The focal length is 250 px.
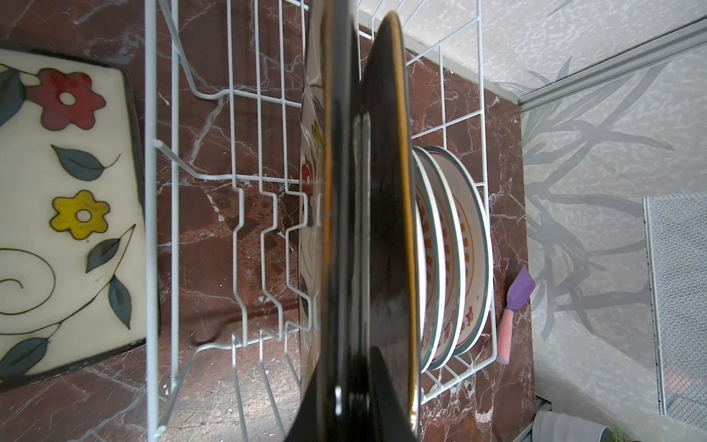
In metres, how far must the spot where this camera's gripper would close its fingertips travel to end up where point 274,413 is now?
0.227

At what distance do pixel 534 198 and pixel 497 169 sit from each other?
21.0 centimetres

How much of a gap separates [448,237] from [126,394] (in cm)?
28.4

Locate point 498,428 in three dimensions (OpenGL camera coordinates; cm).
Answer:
(29.6, -39.4, -50.3)

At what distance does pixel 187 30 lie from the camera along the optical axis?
0.242m

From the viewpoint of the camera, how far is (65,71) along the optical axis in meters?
0.184

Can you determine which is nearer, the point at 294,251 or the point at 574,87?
the point at 294,251

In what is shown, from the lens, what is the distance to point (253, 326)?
0.858ft

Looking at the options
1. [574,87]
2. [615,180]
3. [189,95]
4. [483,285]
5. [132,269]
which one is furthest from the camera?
[574,87]

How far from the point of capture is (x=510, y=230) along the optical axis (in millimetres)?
565

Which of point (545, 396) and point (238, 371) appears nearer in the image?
point (238, 371)

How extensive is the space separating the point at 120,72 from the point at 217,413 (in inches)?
11.57

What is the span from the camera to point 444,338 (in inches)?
6.51

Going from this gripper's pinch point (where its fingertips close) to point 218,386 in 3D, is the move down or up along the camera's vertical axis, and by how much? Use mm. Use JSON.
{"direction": "down", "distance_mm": 101}

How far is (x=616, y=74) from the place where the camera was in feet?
1.698

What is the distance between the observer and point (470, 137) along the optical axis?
0.495 m

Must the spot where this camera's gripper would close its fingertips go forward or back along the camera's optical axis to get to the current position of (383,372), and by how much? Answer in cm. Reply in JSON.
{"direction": "back", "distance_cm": 2.3}

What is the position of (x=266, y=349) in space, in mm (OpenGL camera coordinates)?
(-93, -130, -267)

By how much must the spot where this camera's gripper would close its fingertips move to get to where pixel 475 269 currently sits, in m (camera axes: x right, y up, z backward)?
(0.087, 0.019, -0.080)

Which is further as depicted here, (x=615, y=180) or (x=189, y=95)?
(x=615, y=180)

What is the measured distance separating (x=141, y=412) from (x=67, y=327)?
9.0cm

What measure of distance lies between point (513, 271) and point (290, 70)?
58.4 centimetres

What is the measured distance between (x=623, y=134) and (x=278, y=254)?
731 mm

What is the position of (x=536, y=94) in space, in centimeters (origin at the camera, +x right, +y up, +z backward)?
(46.8, 30.0, -63.1)

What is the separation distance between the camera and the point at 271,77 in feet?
0.929

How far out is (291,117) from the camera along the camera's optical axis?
0.293m

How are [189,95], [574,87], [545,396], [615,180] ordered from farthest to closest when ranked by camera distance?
[545,396] → [574,87] → [615,180] → [189,95]
